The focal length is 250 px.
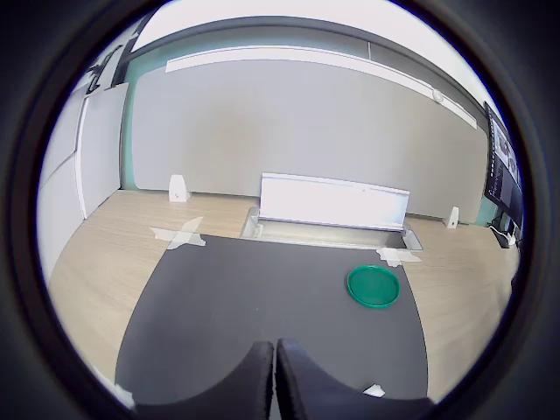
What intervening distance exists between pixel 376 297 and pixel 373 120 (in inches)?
12.45

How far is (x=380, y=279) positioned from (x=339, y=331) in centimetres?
12.0

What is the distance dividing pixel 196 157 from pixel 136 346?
398mm

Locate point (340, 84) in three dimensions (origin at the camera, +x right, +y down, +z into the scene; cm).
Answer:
(10.7, -24.4, 37.7)

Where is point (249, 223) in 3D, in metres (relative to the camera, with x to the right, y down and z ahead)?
(-0.060, 0.012, 0.457)

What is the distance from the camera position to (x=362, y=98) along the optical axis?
38.6cm

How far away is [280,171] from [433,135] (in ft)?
1.167

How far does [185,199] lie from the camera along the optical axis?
1.674ft

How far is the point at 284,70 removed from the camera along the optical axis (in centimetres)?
37.2

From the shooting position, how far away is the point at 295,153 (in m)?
0.457

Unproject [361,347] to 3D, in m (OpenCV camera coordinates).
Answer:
(0.093, 0.154, 0.232)

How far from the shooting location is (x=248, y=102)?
410 mm

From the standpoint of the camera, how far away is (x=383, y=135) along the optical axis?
0.419 meters

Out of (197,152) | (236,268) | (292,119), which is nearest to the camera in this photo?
(236,268)

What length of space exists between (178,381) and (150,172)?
0.477 m

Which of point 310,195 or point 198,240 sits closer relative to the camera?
point 198,240

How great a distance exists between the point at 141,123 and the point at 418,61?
0.669 meters

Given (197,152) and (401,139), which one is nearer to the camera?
(401,139)

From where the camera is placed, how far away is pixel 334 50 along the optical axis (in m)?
0.381

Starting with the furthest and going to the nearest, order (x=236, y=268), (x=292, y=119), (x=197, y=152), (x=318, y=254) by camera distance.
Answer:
(x=197, y=152), (x=292, y=119), (x=318, y=254), (x=236, y=268)

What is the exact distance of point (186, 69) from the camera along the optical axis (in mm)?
367

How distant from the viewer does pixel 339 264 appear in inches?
14.49

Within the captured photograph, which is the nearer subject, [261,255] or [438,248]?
[261,255]
